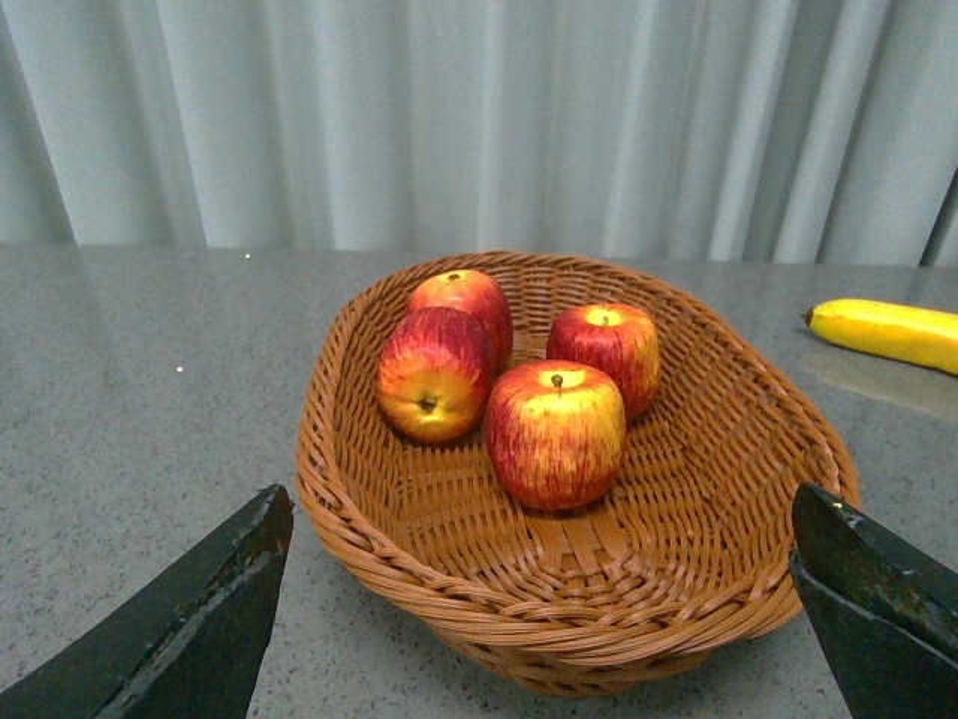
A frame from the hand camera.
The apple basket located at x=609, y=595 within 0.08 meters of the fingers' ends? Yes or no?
No.
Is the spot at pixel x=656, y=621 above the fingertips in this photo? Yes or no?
No.
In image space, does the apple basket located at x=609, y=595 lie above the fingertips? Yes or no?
No.
